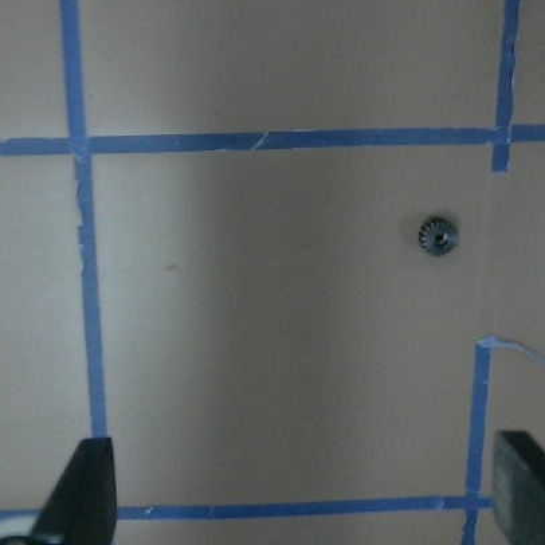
**Measure the width of the gear seen at (439, 235) from the image. In m, please. Digits only.**
0.023

